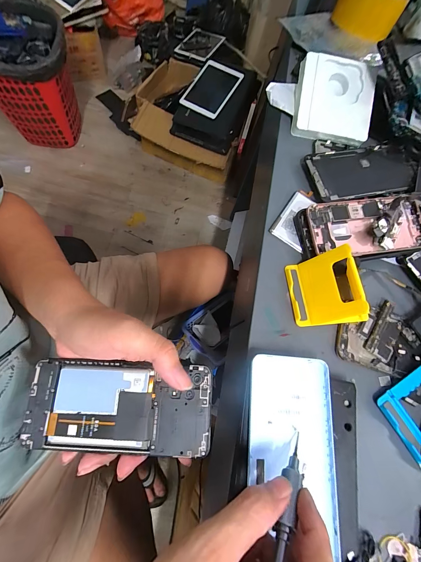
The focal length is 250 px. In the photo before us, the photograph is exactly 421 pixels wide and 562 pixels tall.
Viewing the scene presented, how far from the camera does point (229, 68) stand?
980 mm

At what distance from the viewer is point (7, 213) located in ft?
0.998

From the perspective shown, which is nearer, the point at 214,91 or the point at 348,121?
the point at 348,121

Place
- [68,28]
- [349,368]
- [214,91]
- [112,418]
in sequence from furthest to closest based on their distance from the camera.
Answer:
1. [68,28]
2. [214,91]
3. [349,368]
4. [112,418]

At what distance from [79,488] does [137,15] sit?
5.960ft

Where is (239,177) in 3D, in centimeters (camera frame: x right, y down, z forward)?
(12.2, -43.9, 106.7)

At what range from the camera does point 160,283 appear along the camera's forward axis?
0.493 m

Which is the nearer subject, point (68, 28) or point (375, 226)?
point (375, 226)

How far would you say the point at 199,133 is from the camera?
3.231 ft

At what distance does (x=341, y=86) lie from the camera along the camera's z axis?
33.8 centimetres

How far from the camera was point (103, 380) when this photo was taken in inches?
8.81

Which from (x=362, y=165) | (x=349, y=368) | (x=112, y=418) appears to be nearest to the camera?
(x=112, y=418)

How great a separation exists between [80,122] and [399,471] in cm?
144.6

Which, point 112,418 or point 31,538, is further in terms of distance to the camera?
point 31,538

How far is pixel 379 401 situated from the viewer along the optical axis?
25.5 cm

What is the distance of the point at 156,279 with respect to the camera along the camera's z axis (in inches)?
19.38

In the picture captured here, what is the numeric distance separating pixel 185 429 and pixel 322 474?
4.99 inches

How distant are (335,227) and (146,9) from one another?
1663mm

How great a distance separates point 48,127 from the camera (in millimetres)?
1002

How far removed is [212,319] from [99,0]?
4.890 ft

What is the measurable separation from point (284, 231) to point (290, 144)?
13.6 cm

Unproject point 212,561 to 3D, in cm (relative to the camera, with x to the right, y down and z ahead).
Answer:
(0.1, 15.9, 14.3)

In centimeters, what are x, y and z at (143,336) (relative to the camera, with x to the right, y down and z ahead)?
(-5.2, 4.4, 19.6)
